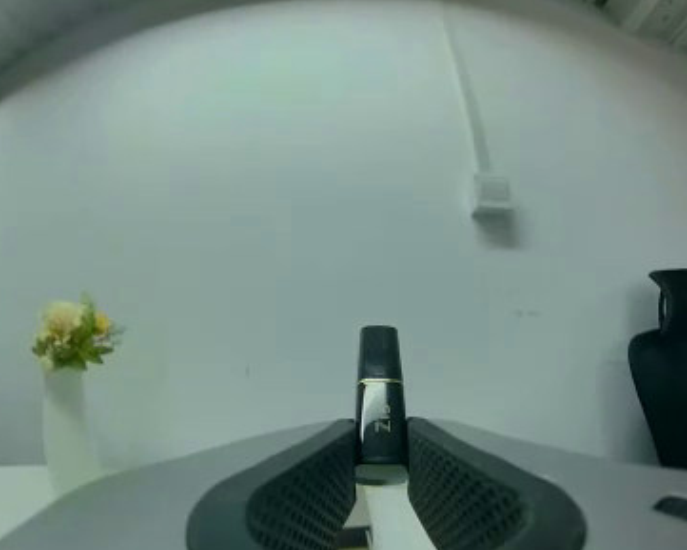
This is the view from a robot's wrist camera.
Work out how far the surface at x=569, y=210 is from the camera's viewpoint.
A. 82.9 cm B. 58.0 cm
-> B
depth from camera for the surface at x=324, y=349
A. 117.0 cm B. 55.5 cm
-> B
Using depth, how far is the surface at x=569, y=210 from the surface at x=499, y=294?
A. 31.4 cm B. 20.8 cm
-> A
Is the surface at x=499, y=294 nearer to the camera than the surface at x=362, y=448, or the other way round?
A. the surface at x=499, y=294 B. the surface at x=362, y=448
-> B
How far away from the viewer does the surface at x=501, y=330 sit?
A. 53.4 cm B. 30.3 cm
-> A
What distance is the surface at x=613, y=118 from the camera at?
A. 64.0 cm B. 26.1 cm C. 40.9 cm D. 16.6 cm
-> A
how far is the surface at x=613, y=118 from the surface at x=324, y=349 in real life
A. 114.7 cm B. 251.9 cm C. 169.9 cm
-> A
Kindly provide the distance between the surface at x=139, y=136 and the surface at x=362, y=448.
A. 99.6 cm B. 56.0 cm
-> A
